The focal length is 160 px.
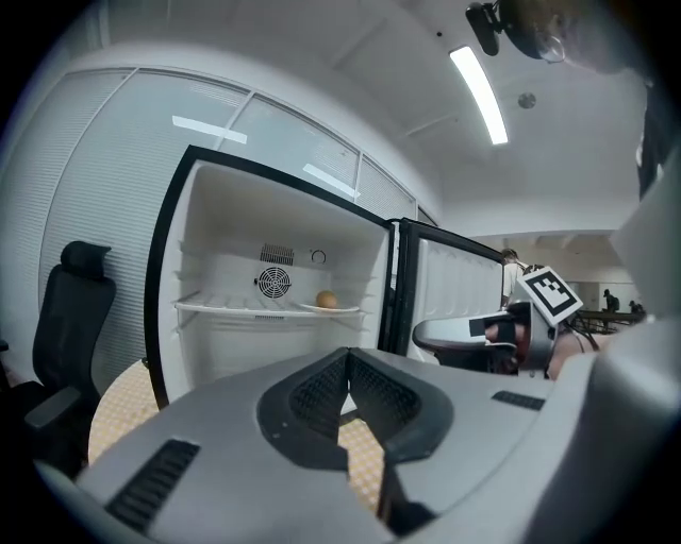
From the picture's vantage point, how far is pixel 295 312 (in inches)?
10.74

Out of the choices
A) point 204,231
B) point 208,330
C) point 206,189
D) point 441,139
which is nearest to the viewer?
point 206,189

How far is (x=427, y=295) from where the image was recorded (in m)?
0.33

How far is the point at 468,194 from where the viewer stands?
230.0 cm

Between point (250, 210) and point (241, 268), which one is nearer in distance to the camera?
point (250, 210)

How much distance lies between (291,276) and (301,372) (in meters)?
0.38

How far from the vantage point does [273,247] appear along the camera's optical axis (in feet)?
1.35

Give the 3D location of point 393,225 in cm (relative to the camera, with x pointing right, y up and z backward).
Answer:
(11.5, 10.6, -35.1)

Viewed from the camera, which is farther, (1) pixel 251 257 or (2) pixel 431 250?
(1) pixel 251 257

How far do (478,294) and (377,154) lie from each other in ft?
5.95

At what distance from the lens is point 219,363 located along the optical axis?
1.029 ft

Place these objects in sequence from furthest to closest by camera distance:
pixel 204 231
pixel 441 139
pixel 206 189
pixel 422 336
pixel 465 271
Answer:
pixel 441 139 → pixel 465 271 → pixel 204 231 → pixel 206 189 → pixel 422 336

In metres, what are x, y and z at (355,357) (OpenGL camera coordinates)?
(0.008, -0.055, -0.095)

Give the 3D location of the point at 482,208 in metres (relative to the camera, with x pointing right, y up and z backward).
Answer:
(2.357, 1.073, -2.110)

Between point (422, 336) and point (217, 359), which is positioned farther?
point (217, 359)

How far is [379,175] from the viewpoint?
61.68 inches

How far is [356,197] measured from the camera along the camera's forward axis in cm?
136.1

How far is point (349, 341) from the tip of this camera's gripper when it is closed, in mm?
312

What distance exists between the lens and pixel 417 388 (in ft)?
0.19

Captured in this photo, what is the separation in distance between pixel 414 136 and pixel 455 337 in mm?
2930

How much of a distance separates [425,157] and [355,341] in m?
3.21

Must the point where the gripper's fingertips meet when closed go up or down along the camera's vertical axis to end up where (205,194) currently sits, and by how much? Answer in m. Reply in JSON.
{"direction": "up", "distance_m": 0.176}

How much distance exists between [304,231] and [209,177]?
237 millimetres

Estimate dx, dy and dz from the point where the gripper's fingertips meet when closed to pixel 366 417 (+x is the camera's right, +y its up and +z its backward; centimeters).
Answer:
(0.7, -4.0, 2.8)

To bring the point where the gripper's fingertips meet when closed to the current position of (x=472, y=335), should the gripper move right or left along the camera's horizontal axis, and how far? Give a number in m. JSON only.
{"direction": "right", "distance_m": 0.116}

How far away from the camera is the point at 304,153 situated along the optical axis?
103.9 centimetres

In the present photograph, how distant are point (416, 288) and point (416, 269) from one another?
0.04 meters
